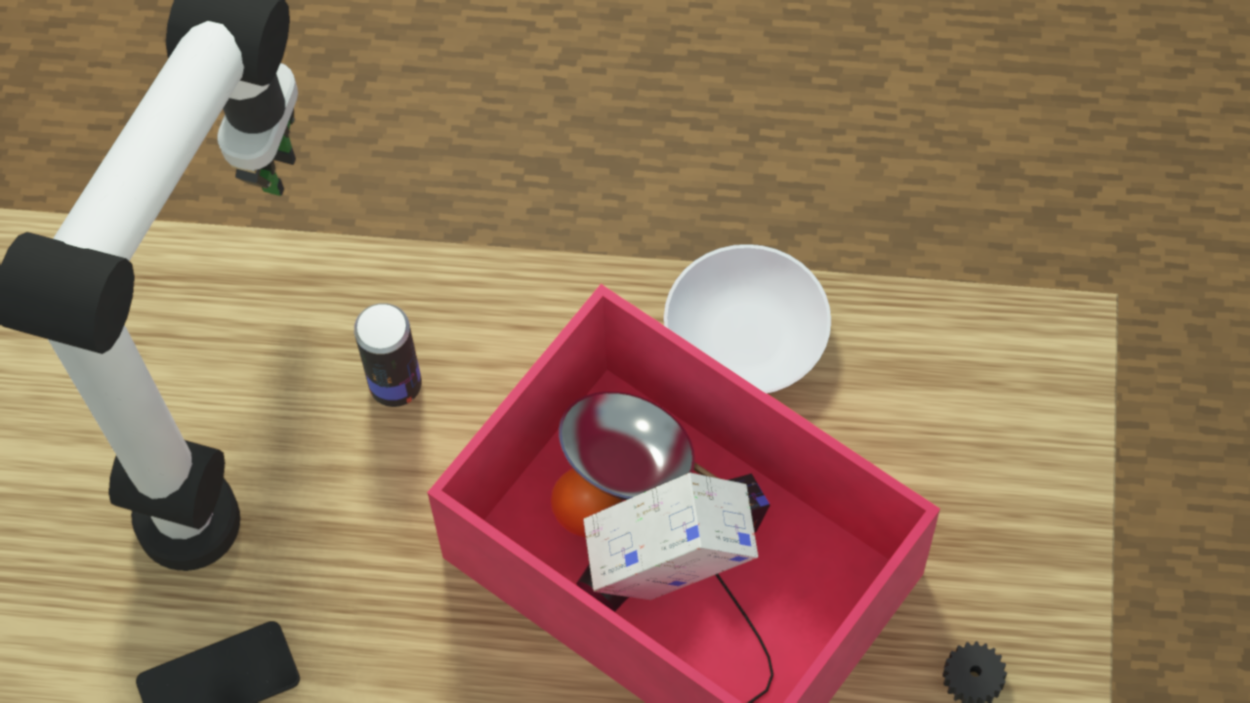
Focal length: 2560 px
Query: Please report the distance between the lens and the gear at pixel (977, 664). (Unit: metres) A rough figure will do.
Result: I'd say 2.4 meters.
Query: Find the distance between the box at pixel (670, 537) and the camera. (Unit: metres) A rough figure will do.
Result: It's about 2.2 meters away.
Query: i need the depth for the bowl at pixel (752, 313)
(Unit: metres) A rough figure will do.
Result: 2.6 meters from the camera.
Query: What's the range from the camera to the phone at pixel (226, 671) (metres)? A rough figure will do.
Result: Estimated at 2.4 meters.
